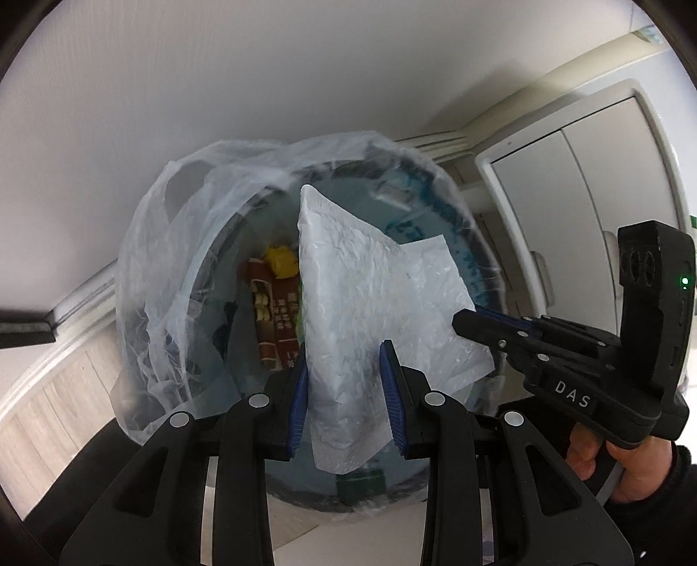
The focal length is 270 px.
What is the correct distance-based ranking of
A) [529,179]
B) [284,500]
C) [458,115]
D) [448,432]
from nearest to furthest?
[448,432] → [284,500] → [529,179] → [458,115]

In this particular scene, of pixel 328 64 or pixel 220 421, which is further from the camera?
pixel 328 64

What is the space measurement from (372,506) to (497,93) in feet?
1.913

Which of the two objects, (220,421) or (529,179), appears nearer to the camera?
(220,421)

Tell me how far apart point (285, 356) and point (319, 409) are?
0.114 meters

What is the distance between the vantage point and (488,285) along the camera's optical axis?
0.212 metres

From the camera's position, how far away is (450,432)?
0.061m

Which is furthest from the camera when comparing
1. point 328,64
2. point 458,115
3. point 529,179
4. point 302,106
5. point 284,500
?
point 458,115

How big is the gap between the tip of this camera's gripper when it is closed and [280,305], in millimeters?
107

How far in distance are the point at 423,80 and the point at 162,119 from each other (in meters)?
0.264

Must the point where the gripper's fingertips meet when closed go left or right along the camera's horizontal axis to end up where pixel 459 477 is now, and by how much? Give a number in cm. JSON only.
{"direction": "right", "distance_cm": 2.6}

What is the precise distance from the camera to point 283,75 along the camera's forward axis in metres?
0.142

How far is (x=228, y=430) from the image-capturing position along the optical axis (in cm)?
6.2

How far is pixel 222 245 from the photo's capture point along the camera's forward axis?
12.5 centimetres

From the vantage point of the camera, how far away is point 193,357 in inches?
4.31

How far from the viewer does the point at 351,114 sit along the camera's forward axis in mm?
248

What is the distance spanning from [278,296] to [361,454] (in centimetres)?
14.7

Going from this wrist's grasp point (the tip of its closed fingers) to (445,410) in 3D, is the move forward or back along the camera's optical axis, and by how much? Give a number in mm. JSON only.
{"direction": "back", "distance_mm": 60}

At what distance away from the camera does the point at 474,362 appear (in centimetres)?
16.2

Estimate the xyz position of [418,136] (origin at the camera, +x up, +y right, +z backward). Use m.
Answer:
(0.284, 0.131, -0.431)

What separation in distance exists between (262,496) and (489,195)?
429 mm

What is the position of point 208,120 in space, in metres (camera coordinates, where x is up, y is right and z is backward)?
(0.121, -0.101, -0.145)

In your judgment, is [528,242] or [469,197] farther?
[469,197]

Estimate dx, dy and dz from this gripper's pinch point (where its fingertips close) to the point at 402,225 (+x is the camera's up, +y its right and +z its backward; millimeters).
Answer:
(89, 47, -94)

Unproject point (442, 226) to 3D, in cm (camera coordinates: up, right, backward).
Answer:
(5.1, 7.8, -21.0)

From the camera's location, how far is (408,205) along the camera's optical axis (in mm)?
206

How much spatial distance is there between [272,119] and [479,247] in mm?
209
